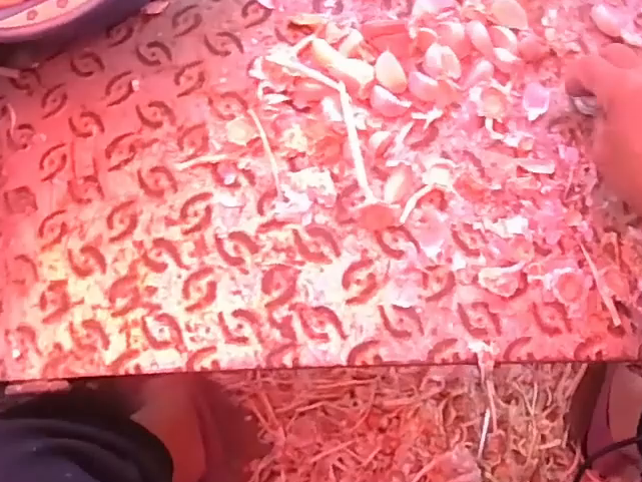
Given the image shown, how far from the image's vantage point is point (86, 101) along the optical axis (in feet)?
1.333

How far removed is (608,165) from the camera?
33.3 cm

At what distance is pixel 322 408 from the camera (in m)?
0.680

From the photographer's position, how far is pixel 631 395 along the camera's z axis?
0.624 metres

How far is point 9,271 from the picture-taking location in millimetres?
379
